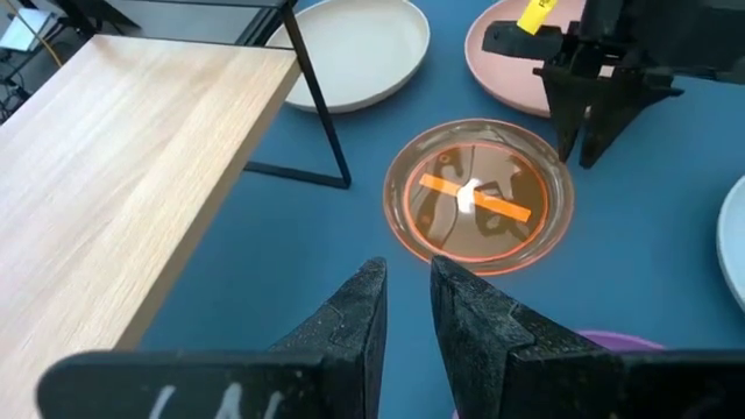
left or right for the pink plate @ (503, 73)
a) right
b) left
a)
Compute the distance along the gripper's forward axis from the finger tips to the pink plate @ (503, 73).
a) 16 cm
b) 32 cm
c) 8 cm
b)
How far forward is the translucent orange plate @ (480, 190), measured from the fingertips along where the gripper points?
a) 22 cm
b) 36 cm
a)
I'm aiming for the translucent orange plate @ (480, 190): left or right from here?
a) left
b) right
b)
